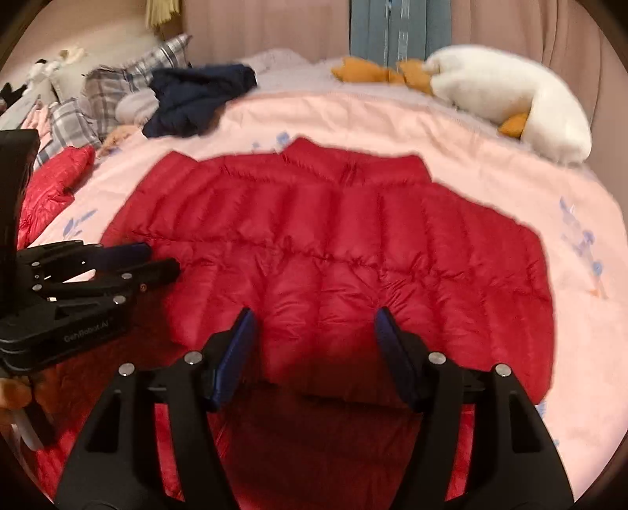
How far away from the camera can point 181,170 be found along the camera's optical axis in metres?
0.24

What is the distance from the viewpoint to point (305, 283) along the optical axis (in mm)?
130

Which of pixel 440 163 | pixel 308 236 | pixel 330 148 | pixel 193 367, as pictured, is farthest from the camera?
pixel 440 163

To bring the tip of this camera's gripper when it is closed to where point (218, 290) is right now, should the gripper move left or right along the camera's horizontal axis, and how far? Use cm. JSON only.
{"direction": "left", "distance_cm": 5.7}

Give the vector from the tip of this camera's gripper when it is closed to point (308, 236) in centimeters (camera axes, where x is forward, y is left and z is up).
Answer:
(1.9, 0.5, 4.4)

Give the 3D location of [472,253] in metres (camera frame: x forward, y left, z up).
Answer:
(0.139, -0.107, -0.003)

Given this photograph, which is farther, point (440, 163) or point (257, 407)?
point (440, 163)

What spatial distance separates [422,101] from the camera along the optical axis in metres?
0.39

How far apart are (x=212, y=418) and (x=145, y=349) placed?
0.07 meters

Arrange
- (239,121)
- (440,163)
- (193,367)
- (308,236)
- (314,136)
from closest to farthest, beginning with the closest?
(193,367) → (308,236) → (440,163) → (314,136) → (239,121)

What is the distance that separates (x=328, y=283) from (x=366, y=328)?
32mm

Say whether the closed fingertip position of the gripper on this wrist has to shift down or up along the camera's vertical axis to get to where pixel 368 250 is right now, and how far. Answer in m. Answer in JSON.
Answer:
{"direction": "up", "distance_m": 0.036}

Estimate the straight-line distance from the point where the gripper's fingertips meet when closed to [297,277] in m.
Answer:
0.02

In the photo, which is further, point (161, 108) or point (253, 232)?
point (161, 108)

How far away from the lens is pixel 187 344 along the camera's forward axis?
4.55 inches

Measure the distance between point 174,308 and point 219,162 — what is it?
8.49 inches

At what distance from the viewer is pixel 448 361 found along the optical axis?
6.7 cm

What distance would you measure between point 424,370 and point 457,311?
63 mm

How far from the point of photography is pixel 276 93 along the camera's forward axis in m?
0.43

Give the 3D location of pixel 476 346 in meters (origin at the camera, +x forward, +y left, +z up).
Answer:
(0.102, -0.088, -0.052)

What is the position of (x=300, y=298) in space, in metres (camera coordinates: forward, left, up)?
(0.125, 0.008, -0.026)

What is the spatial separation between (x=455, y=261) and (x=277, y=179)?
0.20 m

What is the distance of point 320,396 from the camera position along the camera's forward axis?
4.37 inches

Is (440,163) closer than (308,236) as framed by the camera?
No

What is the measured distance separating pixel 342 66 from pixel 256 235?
0.71 m

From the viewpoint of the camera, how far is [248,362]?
111mm

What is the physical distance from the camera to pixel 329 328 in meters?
0.12
